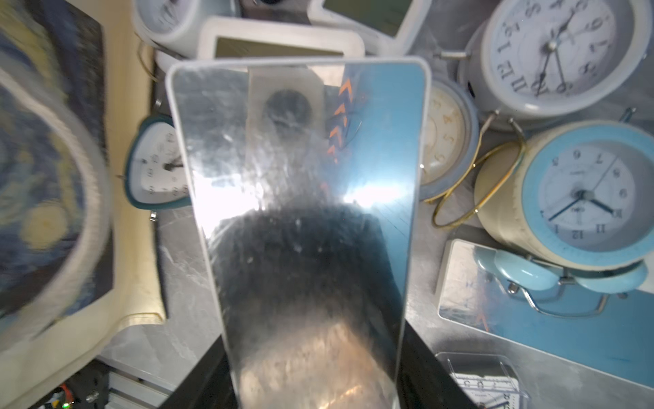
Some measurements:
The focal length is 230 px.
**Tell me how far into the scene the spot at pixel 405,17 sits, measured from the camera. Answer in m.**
0.169

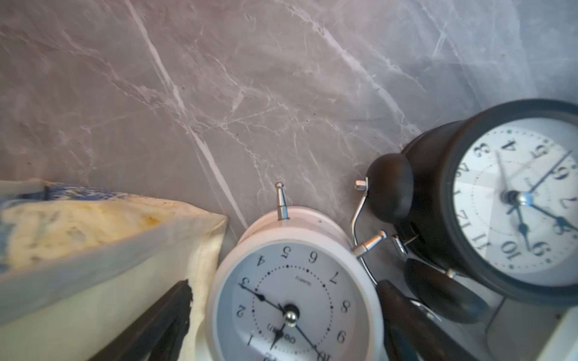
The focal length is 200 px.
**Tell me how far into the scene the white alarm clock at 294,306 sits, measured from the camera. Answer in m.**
0.090

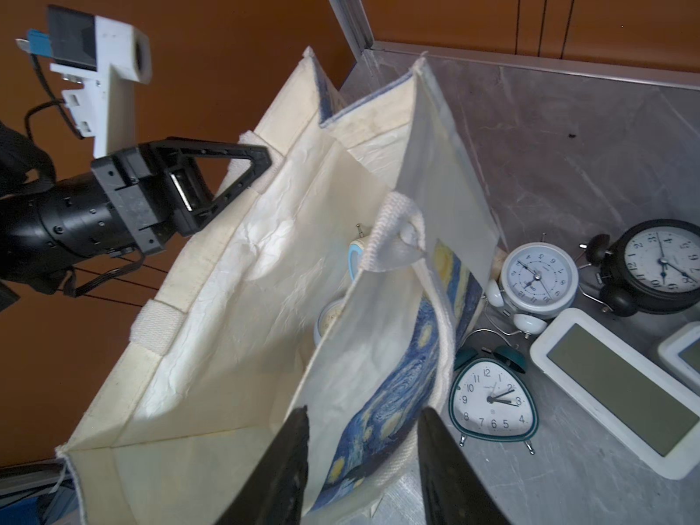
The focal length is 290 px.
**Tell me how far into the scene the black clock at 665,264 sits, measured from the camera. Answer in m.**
0.286

